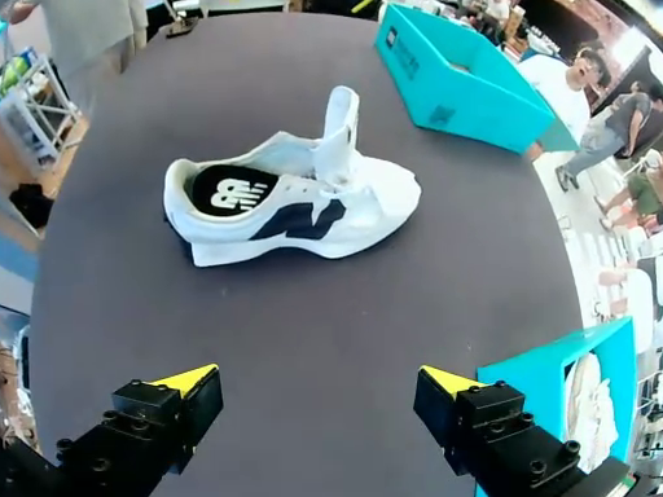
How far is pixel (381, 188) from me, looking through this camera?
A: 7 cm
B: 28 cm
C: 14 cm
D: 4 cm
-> B
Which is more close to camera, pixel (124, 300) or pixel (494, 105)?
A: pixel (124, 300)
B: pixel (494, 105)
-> A
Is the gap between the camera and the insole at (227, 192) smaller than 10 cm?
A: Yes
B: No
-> B
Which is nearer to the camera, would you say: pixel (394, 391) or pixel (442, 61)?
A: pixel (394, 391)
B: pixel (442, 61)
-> A
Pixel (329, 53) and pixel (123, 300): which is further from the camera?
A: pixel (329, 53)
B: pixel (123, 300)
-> A
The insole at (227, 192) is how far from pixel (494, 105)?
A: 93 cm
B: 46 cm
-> B
